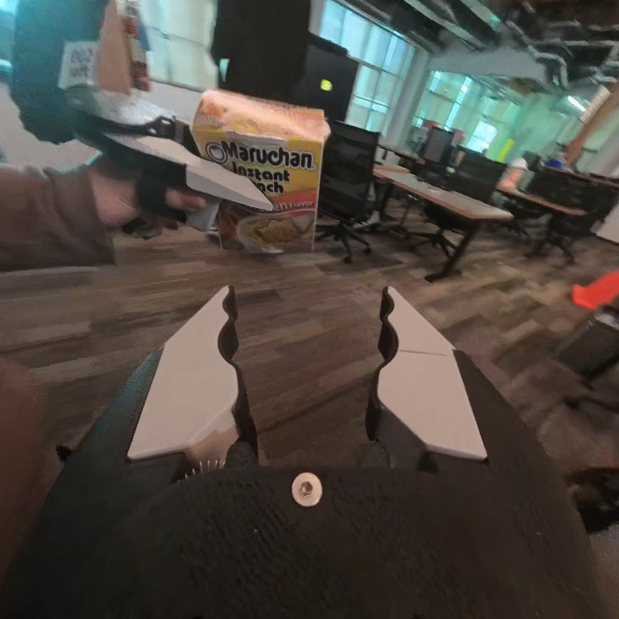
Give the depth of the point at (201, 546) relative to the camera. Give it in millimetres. 43 mm
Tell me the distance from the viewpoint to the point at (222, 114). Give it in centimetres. 17.8 cm
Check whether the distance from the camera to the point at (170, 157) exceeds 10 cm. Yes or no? Yes
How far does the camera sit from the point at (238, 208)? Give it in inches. 8.3 in
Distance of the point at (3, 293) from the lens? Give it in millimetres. 1293 mm
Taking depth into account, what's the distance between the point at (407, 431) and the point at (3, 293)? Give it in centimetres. 197.9 cm
